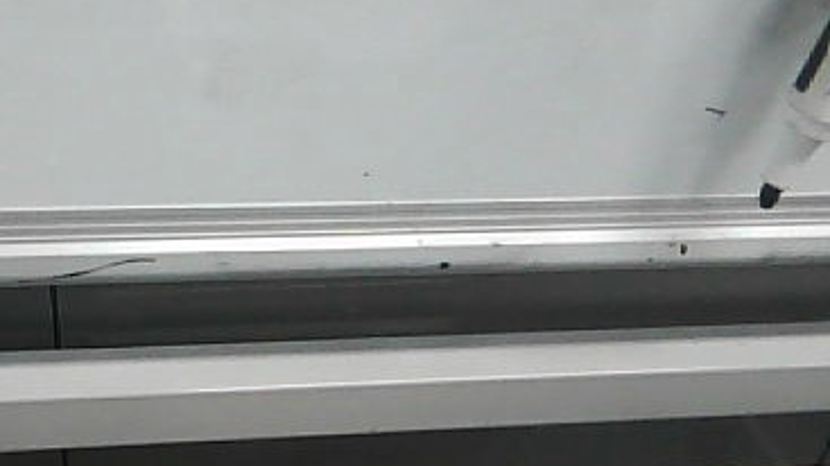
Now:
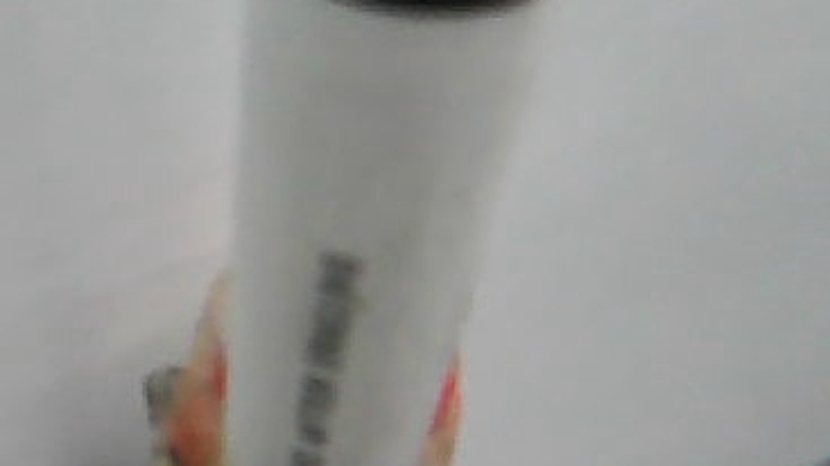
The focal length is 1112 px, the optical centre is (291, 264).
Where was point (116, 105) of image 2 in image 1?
out of view
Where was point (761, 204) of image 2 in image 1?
out of view
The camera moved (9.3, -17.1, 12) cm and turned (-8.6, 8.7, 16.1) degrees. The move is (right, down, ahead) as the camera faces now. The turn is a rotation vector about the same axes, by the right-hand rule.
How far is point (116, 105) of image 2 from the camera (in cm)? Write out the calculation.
Same point in image 1: out of view, so can't triangulate
Depth by eye ≈ 9.8 cm
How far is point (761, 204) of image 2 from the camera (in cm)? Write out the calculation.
Same point in image 1: out of view, so can't triangulate
Depth by eye ≈ 15.4 cm
